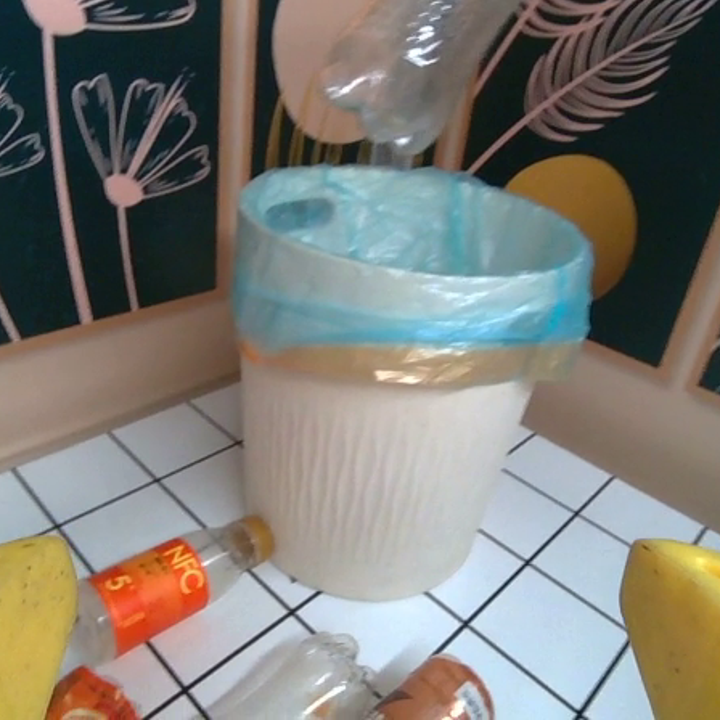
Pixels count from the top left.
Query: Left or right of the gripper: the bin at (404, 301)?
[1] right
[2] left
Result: 1
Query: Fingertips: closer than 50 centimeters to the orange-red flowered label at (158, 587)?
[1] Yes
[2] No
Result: 1
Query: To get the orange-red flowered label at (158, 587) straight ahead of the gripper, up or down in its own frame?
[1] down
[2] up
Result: 1
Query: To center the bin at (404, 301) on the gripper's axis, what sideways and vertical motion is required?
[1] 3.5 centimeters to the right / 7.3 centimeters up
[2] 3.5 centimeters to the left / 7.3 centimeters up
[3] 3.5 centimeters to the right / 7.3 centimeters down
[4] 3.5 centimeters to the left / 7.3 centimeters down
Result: 3
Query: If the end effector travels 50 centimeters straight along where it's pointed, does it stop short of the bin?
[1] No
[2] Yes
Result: 1
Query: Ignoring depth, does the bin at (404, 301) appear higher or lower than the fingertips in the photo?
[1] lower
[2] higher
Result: 2
